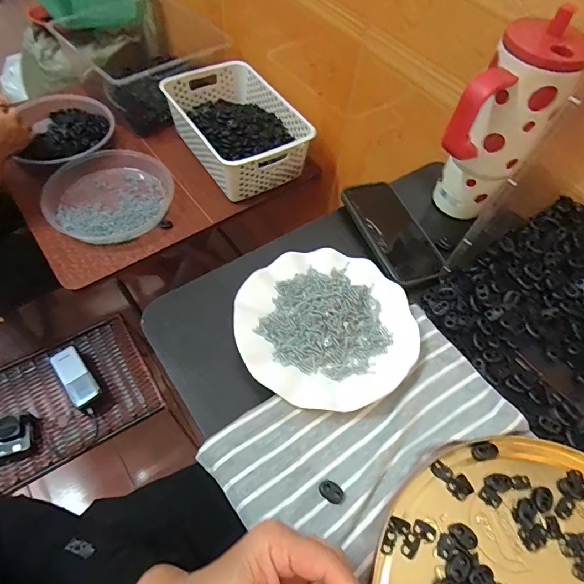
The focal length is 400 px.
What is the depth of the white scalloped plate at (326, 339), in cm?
42.4
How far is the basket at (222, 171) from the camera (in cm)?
85.6
